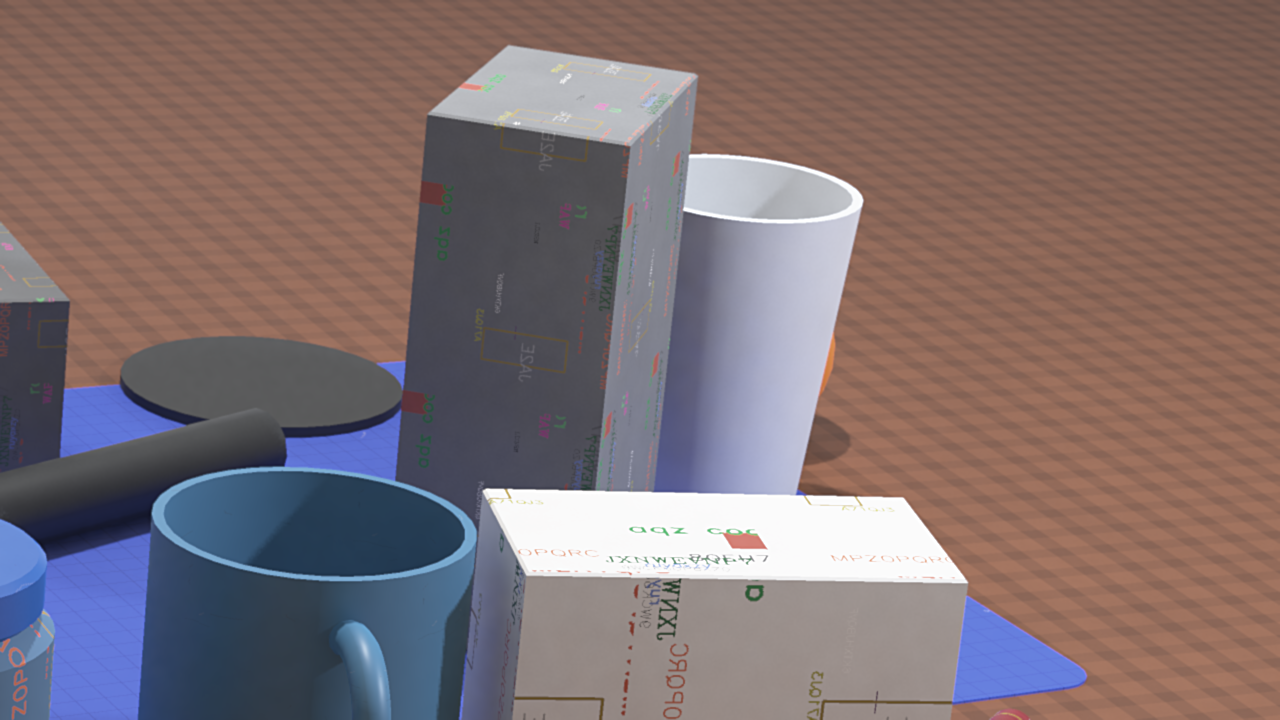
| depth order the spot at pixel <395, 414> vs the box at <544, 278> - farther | spot at pixel <395, 414> |
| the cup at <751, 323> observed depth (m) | 1.41 |
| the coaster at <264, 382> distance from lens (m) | 1.54 |
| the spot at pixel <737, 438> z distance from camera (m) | 1.43 |
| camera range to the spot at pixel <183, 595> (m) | 1.16 |
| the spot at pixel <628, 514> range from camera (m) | 1.22 |
